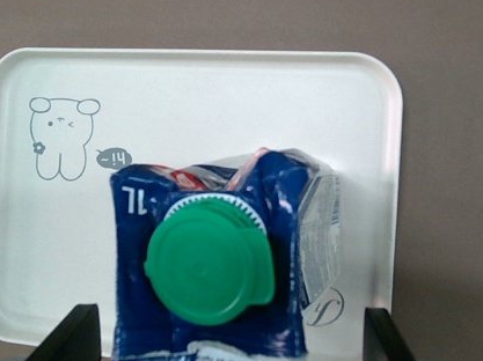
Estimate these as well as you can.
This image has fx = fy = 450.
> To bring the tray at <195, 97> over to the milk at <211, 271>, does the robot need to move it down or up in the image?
down
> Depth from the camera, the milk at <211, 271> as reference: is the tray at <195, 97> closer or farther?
farther
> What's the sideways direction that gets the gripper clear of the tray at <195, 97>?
right
